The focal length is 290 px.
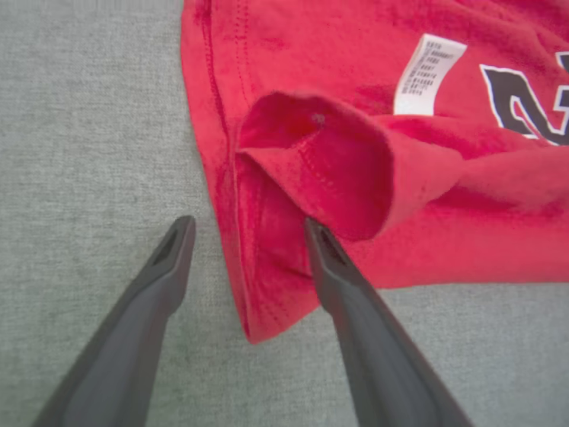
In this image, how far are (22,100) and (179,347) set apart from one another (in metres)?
0.119

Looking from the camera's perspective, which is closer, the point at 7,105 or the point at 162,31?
the point at 7,105

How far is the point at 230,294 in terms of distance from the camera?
0.114m

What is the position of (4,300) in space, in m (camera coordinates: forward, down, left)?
(0.092, 0.032, 0.100)

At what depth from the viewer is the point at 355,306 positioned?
72mm

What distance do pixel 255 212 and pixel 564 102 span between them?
0.203 m

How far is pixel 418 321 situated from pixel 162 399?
111mm

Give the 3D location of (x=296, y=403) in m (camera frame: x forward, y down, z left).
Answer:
(0.115, 0.075, -0.005)

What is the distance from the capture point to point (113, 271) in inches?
4.08

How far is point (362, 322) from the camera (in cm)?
6.9

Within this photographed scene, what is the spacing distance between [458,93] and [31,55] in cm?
20.5

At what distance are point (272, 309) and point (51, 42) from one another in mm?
151

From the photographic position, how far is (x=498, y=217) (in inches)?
5.68

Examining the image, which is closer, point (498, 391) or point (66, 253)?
point (66, 253)

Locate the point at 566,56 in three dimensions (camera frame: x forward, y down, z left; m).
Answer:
(0.183, -0.099, -0.179)

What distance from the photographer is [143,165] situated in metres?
0.113

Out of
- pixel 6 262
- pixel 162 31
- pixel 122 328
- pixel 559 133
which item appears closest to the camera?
pixel 122 328

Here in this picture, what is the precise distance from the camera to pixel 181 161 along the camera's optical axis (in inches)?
4.60

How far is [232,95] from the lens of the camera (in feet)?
0.404

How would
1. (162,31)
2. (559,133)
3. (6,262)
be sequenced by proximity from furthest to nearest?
(559,133) > (162,31) > (6,262)

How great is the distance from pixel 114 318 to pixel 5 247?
0.236 feet

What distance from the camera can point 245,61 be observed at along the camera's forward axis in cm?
12.9

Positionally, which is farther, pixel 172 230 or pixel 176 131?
pixel 176 131
